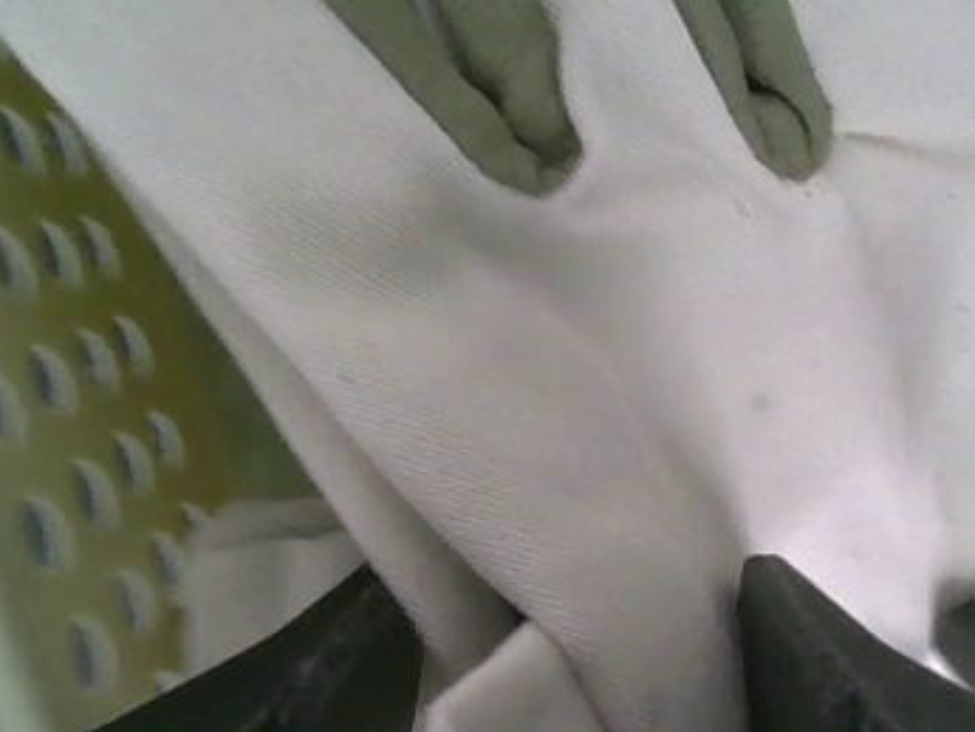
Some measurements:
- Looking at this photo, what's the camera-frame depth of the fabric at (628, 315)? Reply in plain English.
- It's about 13.2 centimetres away.
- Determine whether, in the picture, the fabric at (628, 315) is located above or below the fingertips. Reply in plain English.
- In the picture, the fabric at (628, 315) is above the fingertips.
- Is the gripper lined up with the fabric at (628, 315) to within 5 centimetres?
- yep
